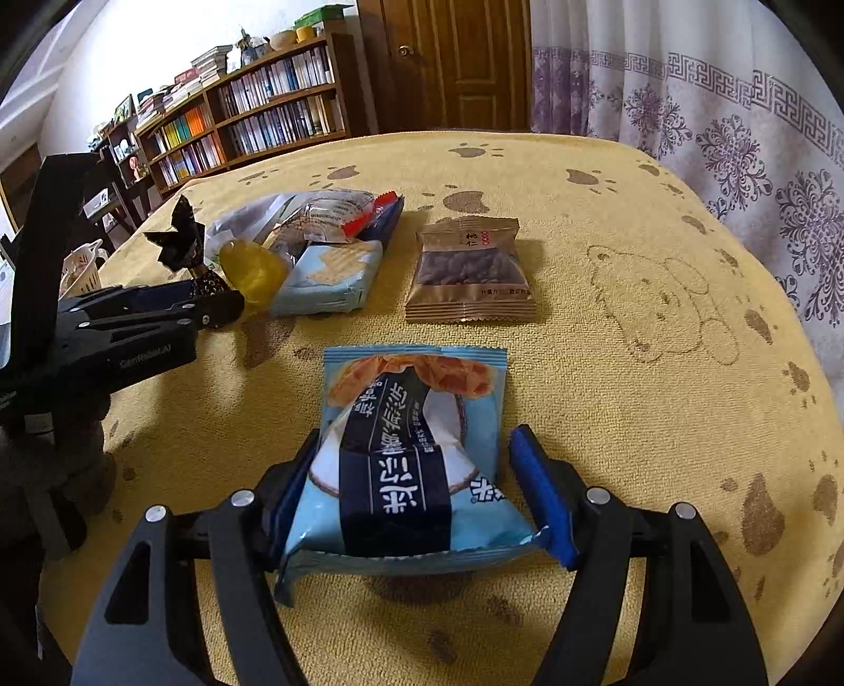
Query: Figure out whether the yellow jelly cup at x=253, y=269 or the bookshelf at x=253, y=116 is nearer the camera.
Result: yellow jelly cup
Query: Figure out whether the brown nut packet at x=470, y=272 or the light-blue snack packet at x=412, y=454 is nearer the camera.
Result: light-blue snack packet
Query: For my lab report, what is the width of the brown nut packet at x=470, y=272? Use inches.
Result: 2.2
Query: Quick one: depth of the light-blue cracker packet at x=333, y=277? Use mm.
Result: 168
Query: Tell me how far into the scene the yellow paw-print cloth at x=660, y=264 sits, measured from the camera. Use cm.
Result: 17.3
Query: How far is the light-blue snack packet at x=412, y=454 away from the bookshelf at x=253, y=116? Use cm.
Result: 189.6
